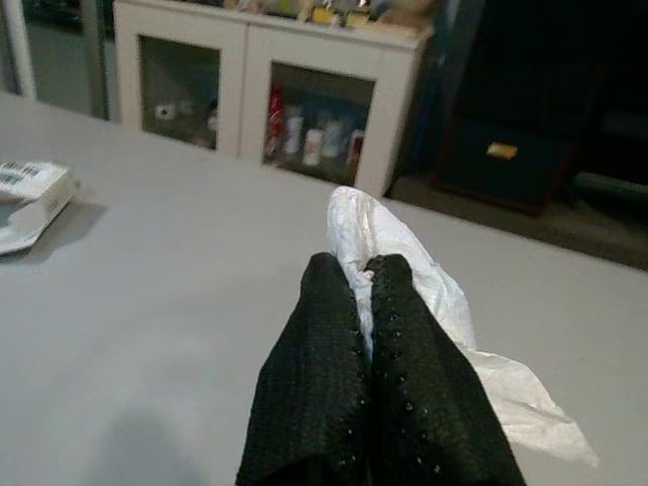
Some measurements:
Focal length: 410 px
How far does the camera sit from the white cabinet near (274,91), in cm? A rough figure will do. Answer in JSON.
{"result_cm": 90}

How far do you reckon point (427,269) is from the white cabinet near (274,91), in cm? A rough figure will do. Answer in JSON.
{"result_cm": 87}

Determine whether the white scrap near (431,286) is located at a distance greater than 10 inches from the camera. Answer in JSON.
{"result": false}

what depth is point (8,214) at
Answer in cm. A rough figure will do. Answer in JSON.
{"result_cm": 28}

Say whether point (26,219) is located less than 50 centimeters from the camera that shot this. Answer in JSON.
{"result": true}

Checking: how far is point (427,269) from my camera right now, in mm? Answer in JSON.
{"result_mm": 113}

